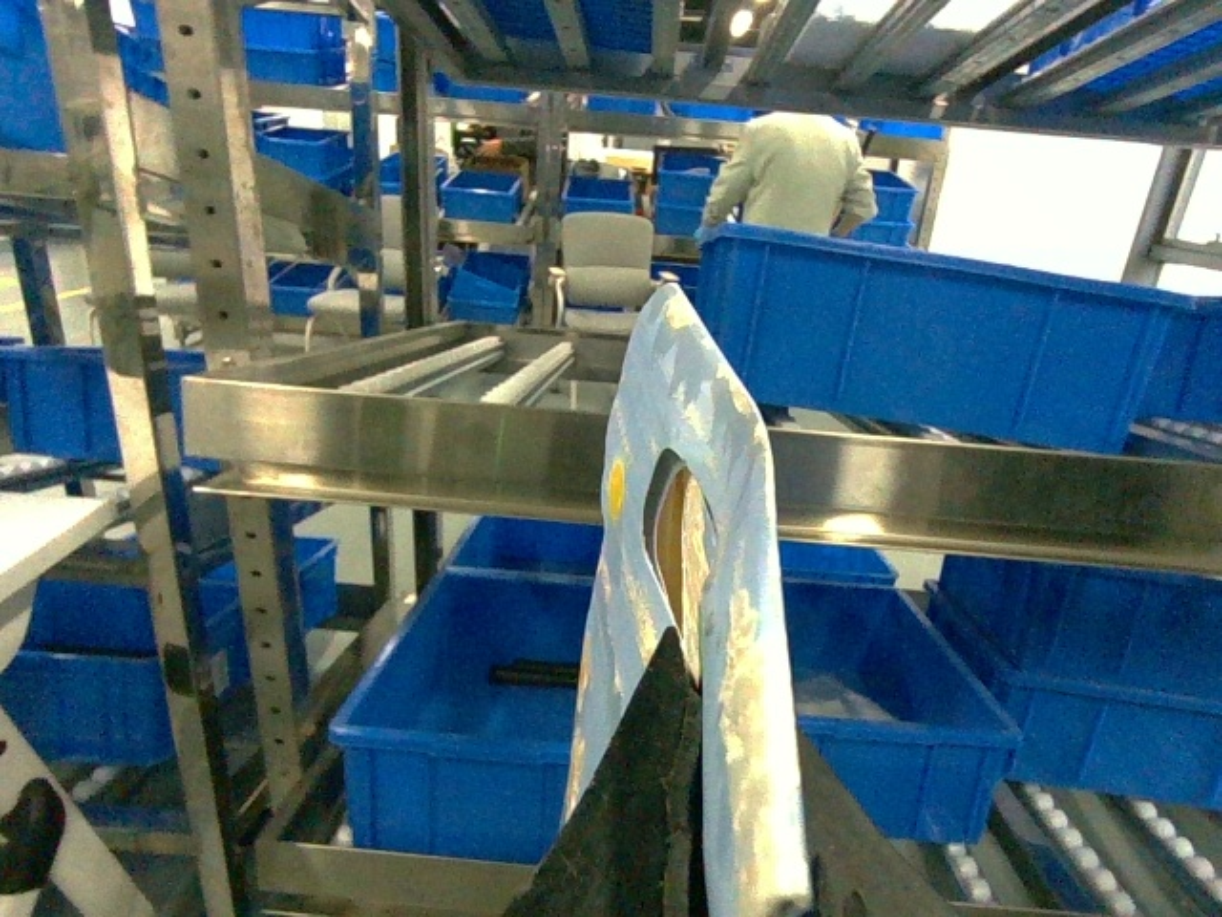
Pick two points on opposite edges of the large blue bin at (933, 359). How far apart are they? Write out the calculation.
True size ≈ 16.5 cm
Edge pixels: (923, 423), (949, 259)
Size in pixels = √((949 − 923)² + (423 − 259)²) = 166 px
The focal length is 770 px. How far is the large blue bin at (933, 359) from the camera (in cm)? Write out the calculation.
Depth = focal length × true size / size in pixels = 770 × 16.5 / 166 = 76.5 cm
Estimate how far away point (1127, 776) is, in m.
1.073
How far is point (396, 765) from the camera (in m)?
0.843
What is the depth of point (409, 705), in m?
1.056
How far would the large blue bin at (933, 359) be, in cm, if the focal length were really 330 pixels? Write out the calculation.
Depth = focal length × true size / size in pixels = 330 × 16.5 / 166 = 32.8 cm
